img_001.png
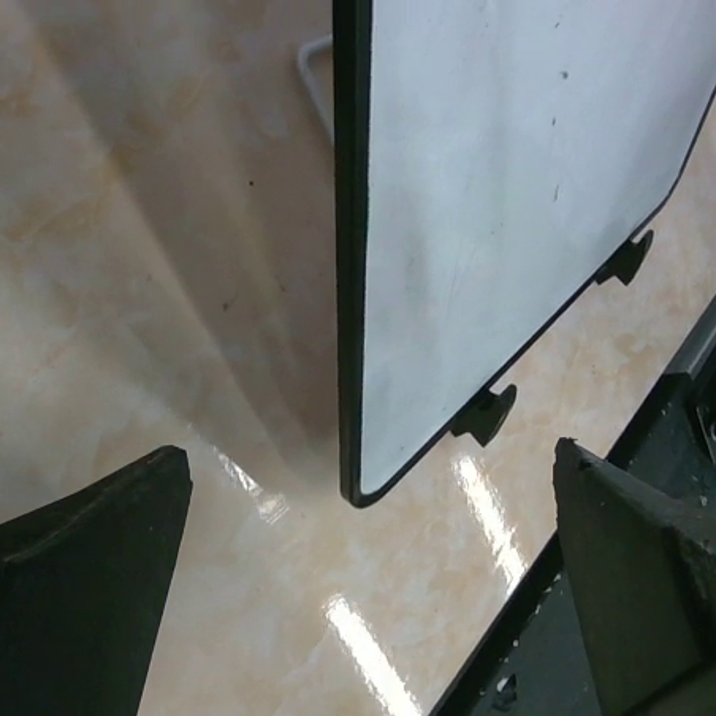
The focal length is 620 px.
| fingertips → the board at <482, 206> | 79 millimetres. |
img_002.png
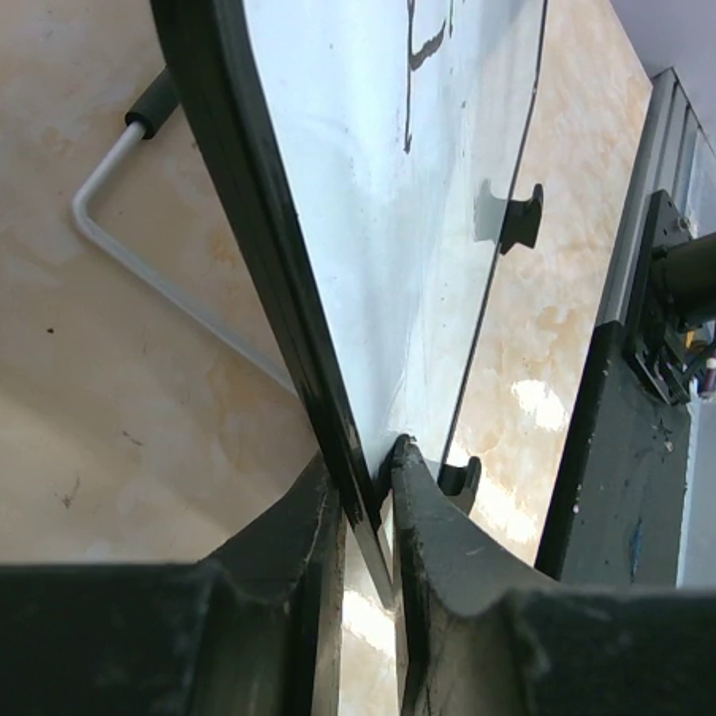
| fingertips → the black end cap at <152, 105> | 133 millimetres. |
